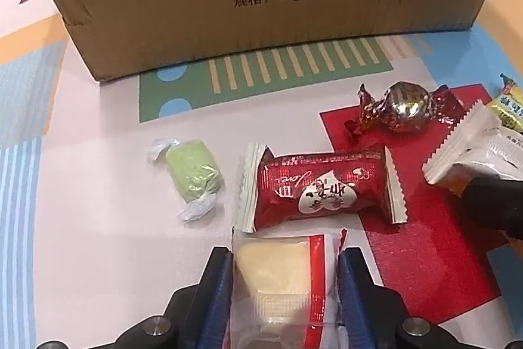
Q: Should a gripper that must stay clear of the small pale green sweet seen at (x=192, y=167) avoid moving left from the red wrapper seen at (x=281, y=188), as seen by the camera?
(A) yes
(B) no
A: A
Q: Of the small pale green sweet seen at (x=192, y=167) or the red wrapper seen at (x=281, y=188), which one would someone be wrong to call the one on the left in this photo?
(A) the red wrapper
(B) the small pale green sweet
A: A
